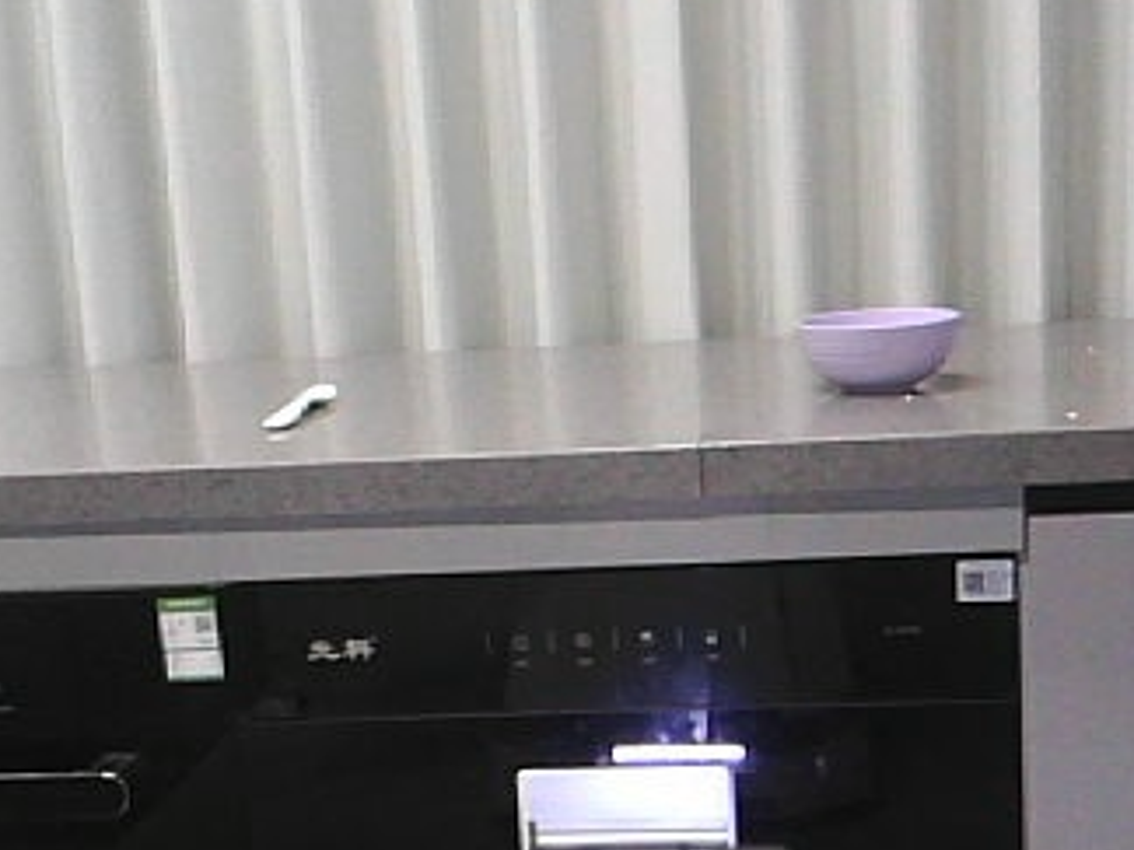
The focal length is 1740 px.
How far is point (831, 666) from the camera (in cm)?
124.7
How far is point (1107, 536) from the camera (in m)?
1.193
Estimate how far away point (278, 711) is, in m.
1.278
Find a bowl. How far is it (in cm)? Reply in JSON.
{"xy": [876, 351], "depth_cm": 139.6}
